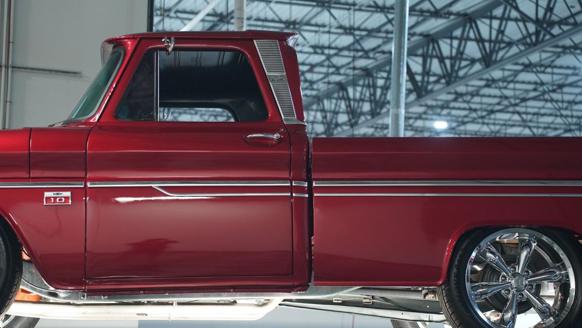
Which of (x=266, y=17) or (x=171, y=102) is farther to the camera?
(x=266, y=17)

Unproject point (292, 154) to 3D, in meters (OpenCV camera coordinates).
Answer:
(0.01, -0.06, 3.72)

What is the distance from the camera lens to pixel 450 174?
12.2 feet

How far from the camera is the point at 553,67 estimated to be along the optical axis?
28255 millimetres

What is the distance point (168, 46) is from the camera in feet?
12.9

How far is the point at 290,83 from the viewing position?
4012 mm

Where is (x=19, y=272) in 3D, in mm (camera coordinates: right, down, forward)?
(-1543, 616, 3648)

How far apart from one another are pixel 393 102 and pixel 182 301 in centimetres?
805

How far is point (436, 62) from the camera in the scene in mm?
27928

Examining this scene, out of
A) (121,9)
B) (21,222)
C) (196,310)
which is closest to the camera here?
(21,222)

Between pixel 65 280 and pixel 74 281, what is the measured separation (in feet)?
0.18

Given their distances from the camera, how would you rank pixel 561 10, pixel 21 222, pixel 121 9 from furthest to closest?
pixel 561 10, pixel 121 9, pixel 21 222

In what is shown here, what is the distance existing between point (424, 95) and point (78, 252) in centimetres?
2330

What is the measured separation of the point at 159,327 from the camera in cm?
764

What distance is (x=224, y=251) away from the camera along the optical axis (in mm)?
3646

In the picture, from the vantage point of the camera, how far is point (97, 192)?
3.60 meters

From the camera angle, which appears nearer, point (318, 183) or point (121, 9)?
point (318, 183)

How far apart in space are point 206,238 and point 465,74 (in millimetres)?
23448

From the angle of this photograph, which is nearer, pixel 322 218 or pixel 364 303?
pixel 322 218

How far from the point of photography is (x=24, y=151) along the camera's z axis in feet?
11.9

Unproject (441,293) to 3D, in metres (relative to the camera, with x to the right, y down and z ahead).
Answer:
(0.88, 0.76, 3.82)

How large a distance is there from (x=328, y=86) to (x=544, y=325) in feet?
90.6

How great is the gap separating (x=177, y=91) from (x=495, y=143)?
2.18 meters
